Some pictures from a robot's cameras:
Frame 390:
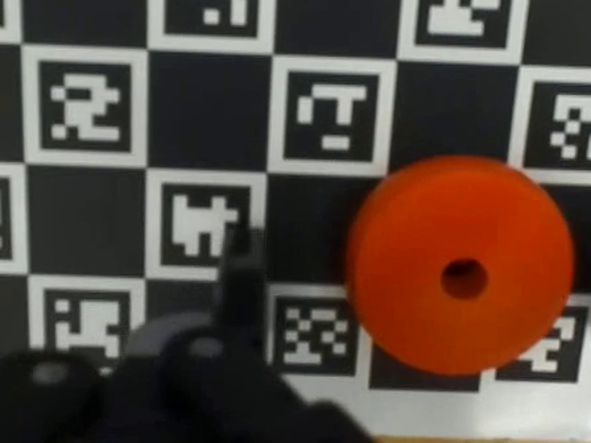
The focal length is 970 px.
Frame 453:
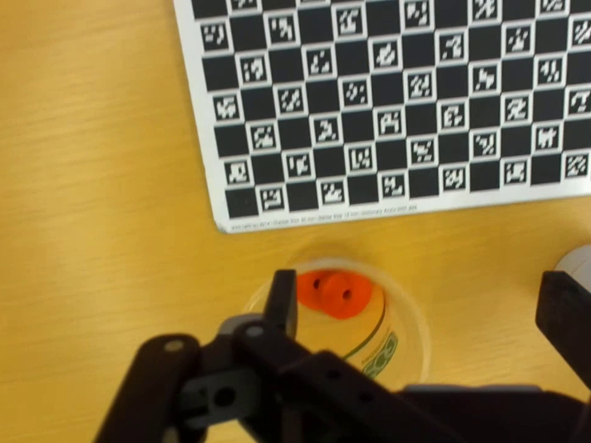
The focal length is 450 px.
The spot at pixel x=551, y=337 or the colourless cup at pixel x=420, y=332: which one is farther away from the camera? colourless cup at pixel x=420, y=332
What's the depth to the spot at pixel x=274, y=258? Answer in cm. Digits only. 31.8
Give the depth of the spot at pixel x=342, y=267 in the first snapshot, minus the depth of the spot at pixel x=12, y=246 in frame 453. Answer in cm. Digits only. -16.2
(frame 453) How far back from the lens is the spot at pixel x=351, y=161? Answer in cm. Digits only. 29.0
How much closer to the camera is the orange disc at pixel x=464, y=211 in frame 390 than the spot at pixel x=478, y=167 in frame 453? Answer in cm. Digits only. 13.1
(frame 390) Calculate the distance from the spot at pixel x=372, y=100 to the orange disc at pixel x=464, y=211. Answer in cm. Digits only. 2.3
